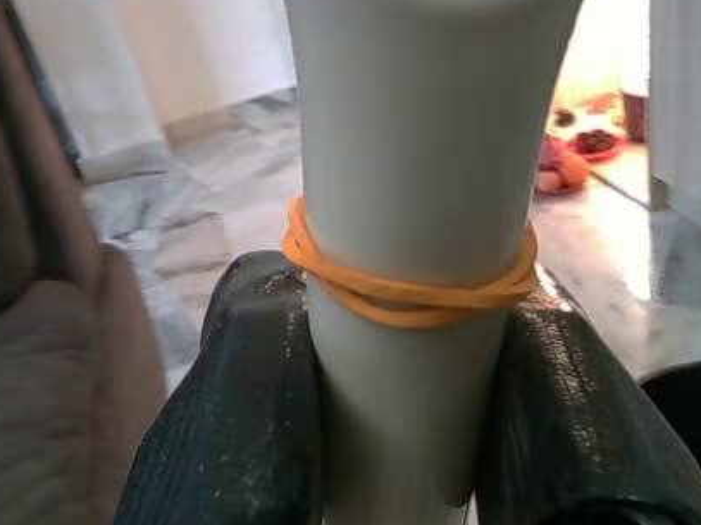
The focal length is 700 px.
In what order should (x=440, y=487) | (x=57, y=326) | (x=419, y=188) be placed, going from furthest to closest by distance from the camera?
(x=57, y=326) > (x=440, y=487) > (x=419, y=188)

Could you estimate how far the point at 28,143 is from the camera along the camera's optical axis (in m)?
0.869

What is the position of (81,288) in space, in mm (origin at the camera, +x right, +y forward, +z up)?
(-340, 880, -32)

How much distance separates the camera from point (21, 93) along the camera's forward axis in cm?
87.7

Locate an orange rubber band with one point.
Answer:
[412, 288]

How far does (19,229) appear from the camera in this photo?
2.745 feet

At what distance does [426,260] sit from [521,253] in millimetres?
12

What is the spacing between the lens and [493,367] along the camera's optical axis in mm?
74

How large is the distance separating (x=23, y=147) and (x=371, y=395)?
2.977ft

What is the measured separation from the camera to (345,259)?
64mm

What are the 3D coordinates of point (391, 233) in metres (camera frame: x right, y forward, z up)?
(0.004, 0.061, 0.003)

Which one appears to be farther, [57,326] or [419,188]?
[57,326]

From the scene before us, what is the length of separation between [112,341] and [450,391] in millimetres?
878

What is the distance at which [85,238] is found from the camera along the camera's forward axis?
93.4 cm

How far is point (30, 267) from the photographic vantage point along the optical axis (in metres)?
0.836

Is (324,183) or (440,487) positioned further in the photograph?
(440,487)

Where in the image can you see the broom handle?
(419, 136)

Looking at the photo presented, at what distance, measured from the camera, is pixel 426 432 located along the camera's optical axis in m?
0.074

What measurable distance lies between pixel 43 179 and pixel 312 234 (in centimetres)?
90.4
